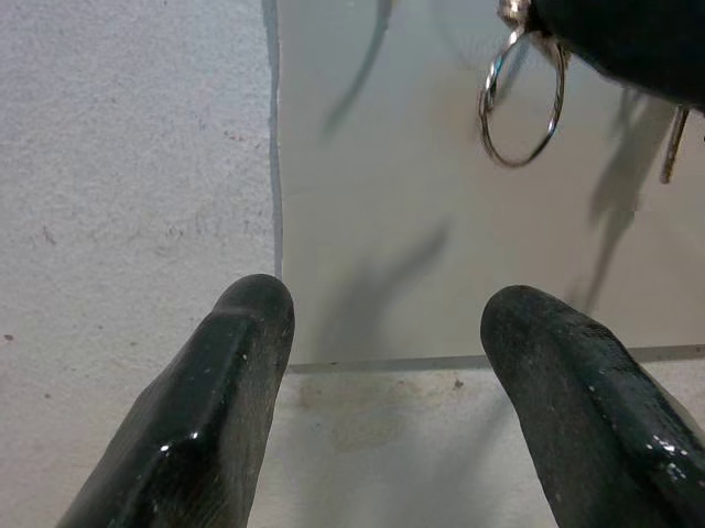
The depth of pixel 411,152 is 0.203 meters.
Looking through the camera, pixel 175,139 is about 0.194 meters away.
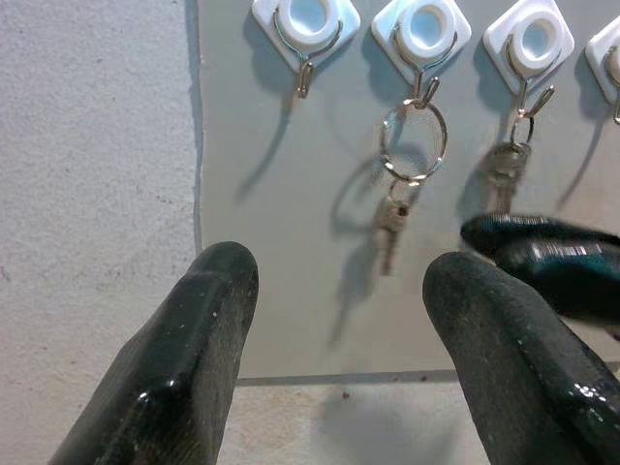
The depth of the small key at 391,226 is 0.235 meters.
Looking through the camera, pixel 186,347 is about 0.061 meters away.
